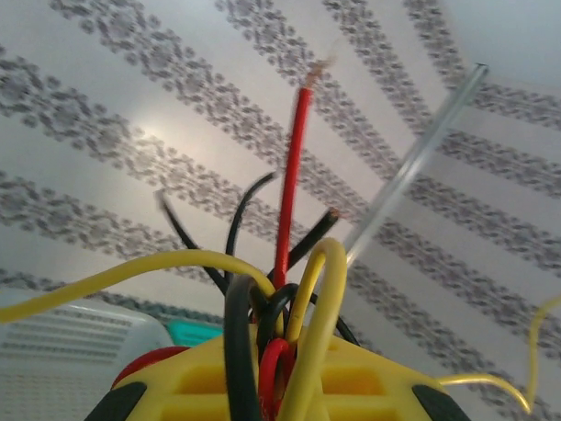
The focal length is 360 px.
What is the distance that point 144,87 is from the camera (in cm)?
49.7

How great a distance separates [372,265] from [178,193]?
0.525 meters

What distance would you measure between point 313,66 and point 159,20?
10.94 inches

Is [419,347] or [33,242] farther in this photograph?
[419,347]

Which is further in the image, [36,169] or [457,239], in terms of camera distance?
[457,239]

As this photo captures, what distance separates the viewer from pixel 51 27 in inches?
16.09

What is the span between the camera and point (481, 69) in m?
0.881

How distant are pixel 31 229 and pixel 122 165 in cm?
15.0

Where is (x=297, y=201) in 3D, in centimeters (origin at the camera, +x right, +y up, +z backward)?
(3.7, 1.9, -77.4)

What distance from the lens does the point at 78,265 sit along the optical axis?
0.553 m

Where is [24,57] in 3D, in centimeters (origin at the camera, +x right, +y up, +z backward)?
(-29.3, 17.5, -40.6)

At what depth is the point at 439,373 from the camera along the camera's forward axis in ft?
2.395

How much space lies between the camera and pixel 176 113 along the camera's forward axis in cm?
54.0

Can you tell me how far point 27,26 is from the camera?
1.299ft

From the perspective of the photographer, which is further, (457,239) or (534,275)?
(457,239)

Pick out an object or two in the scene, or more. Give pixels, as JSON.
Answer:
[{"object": "red cable", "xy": [295, 176]}]

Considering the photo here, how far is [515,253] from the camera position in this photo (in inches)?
28.49

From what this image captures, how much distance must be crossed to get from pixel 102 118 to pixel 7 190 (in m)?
0.151
